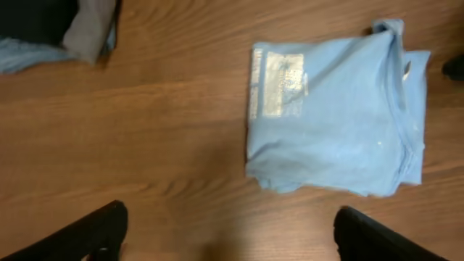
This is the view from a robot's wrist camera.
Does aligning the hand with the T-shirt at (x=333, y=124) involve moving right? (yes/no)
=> Yes.
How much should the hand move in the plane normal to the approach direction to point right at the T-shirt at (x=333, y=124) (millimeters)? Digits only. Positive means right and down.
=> [139, 62]
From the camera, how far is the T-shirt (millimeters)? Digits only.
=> 325
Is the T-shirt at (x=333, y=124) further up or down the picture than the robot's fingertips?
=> Up.
